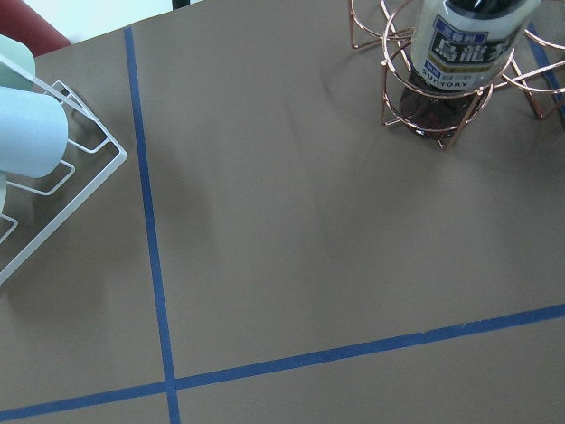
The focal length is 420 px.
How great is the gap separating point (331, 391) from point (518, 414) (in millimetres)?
149

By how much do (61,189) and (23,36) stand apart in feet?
0.883

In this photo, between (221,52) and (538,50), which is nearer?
(538,50)

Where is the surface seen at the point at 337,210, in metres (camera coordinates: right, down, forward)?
(0.052, -0.002, 0.394)

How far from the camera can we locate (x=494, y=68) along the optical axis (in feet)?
0.856

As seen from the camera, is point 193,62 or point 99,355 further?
point 193,62

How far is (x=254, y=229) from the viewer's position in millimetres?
407

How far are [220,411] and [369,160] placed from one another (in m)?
0.268

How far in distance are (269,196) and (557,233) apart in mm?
252

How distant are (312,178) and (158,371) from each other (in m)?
0.234

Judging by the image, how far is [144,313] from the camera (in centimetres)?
41.2

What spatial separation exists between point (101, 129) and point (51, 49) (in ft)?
0.815

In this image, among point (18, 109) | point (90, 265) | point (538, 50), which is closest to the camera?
point (18, 109)

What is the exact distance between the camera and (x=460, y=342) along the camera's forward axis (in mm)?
350

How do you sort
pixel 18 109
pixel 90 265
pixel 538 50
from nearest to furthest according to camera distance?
pixel 18 109
pixel 538 50
pixel 90 265

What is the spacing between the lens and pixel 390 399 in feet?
1.154

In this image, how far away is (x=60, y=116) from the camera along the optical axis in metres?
0.363

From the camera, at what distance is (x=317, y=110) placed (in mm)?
418

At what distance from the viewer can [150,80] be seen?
0.467 m

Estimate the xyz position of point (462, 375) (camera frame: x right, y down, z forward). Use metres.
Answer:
(0.148, 0.135, 0.344)

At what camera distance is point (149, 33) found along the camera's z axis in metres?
0.480

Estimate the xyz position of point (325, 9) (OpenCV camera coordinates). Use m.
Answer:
(0.045, -0.211, 0.440)

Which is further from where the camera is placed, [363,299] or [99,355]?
[99,355]
